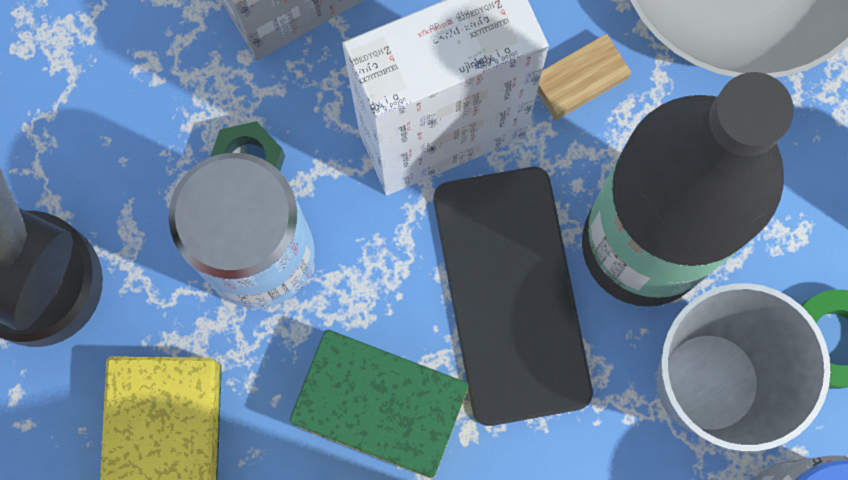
The physical length of the block at pixel (582, 77) comes to roughly 5.3 centimetres.
Of the cup and the box at pixel (444, 85), nearest the camera position is the box.
The width across the can works out to 6.4 centimetres.
In this image, the depth of the block at pixel (582, 77) is roughly 88.2 centimetres.
The camera's distance to the can comes out to 75.8 centimetres.
The segment joining the cup at pixel (744, 368) and the can at pixel (242, 229) has a length of 30.7 centimetres.
